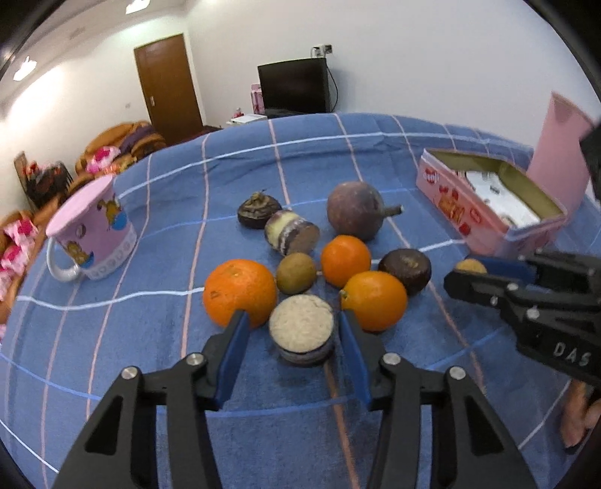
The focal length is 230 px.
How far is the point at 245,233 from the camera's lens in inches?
8.23

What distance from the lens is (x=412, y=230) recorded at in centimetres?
19.2

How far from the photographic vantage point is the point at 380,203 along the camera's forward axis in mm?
165

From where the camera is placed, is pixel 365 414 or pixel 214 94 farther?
pixel 214 94

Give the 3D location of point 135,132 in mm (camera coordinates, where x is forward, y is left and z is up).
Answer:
(2353, 2253, 1781)

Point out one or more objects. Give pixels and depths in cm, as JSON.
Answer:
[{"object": "halved fruit", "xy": [301, 333], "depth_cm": 10.9}, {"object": "blue cloth", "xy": [150, 339], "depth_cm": 13.7}]

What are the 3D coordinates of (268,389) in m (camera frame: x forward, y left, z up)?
(0.115, 0.014, -0.074)

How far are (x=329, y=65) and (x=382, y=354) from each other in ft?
5.733

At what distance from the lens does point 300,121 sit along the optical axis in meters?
0.265

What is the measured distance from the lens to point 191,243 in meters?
0.206

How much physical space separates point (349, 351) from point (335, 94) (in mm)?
1681

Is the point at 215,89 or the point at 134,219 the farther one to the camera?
the point at 215,89

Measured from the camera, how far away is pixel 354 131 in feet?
0.855

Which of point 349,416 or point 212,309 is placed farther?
point 212,309

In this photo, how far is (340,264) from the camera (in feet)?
0.464

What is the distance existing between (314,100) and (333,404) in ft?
5.481

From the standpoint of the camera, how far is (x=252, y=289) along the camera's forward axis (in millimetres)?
126

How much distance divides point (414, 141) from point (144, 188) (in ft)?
1.250
